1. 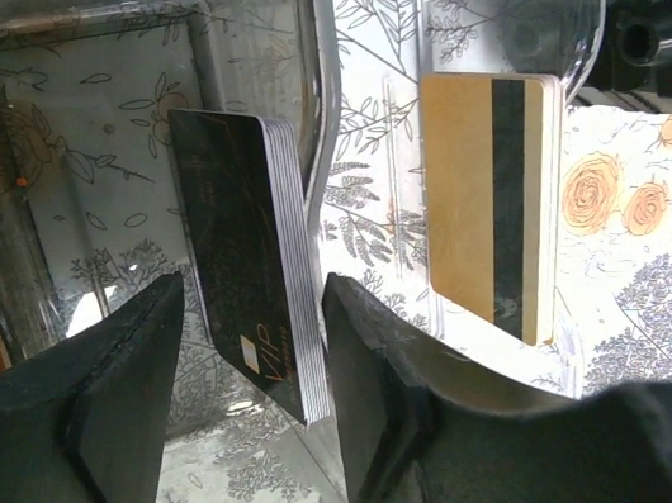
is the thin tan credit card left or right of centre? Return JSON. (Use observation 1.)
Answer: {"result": "right"}
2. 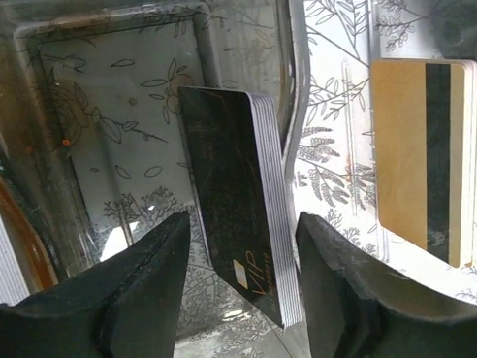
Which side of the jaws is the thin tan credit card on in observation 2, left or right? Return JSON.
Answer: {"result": "right"}
